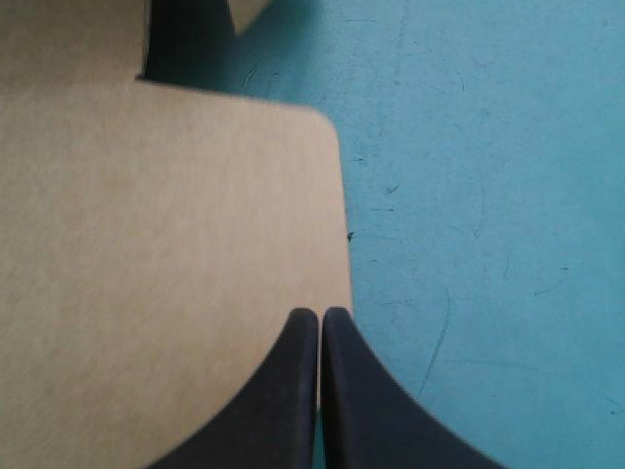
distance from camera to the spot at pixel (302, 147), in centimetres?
Roughly 24.9 centimetres from the viewpoint.
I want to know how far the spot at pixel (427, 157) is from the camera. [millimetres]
About 255 millimetres.
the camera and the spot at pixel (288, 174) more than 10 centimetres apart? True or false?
true
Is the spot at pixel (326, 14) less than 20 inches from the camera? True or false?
true
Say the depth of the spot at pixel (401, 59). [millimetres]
Around 273 millimetres.
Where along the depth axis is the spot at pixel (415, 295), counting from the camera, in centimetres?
It's 23.2 centimetres away.
